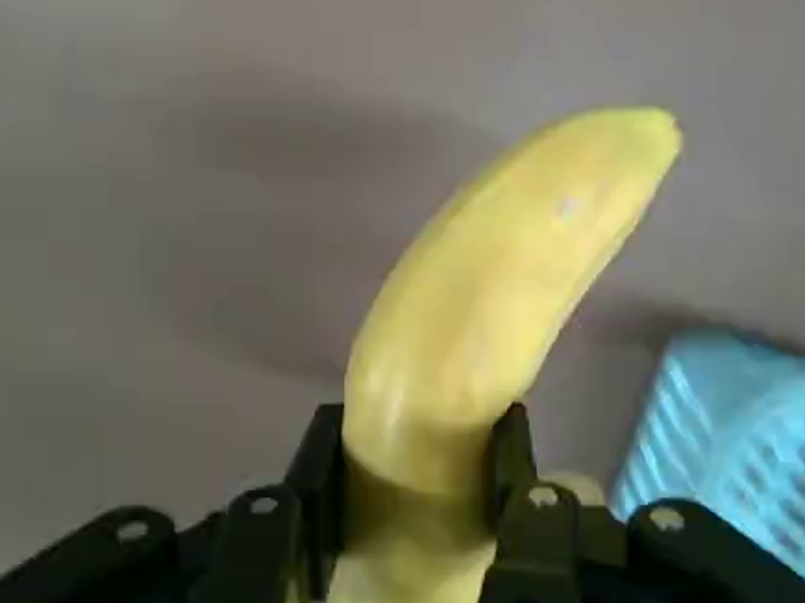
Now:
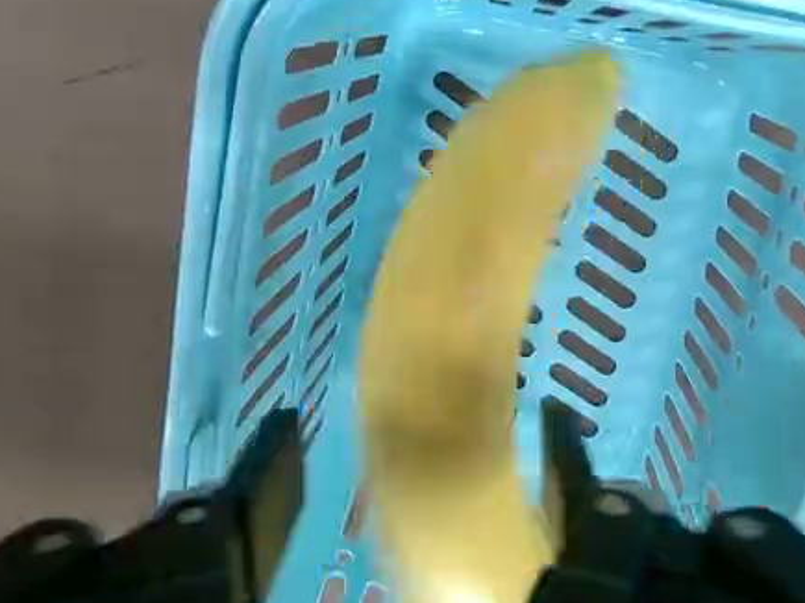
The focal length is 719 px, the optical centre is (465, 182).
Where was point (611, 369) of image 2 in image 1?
hidden
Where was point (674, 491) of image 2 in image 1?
out of view
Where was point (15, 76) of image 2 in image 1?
hidden
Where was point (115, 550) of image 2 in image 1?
on the gripper
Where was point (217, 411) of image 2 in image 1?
out of view
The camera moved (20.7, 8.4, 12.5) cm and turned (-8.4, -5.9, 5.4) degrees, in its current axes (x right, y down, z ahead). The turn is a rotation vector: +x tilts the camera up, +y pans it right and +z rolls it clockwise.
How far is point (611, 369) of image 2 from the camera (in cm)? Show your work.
Match in image 1: hidden, so can't triangulate
Depth by eye ≈ 34.9 cm
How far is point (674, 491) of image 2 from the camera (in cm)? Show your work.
Match in image 1: out of view, so can't triangulate
Depth by eye ≈ 30.4 cm
